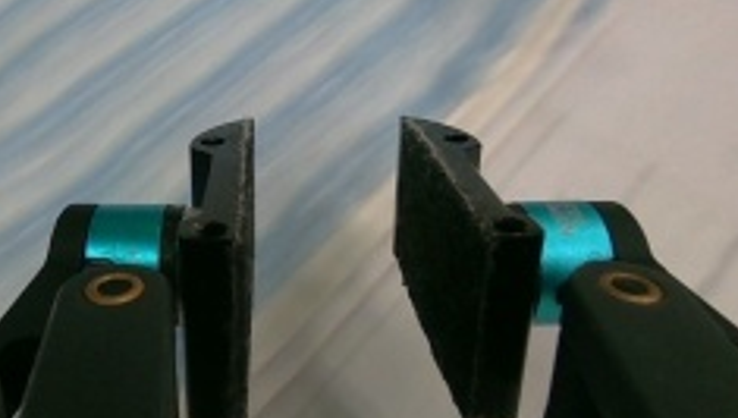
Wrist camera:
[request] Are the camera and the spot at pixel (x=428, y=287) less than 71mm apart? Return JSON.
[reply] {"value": false}
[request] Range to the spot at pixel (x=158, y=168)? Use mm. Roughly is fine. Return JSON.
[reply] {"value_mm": 143}
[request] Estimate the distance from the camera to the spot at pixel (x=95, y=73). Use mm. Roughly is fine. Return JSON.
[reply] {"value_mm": 156}
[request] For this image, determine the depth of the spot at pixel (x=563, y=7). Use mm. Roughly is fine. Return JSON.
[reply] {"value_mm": 173}
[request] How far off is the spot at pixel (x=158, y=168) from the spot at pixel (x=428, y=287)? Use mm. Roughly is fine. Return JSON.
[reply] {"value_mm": 77}
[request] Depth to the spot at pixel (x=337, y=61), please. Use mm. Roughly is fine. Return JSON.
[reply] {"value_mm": 161}
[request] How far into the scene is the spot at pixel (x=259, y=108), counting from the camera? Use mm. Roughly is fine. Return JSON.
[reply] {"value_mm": 153}
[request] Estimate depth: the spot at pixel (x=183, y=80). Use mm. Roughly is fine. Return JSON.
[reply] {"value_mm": 156}
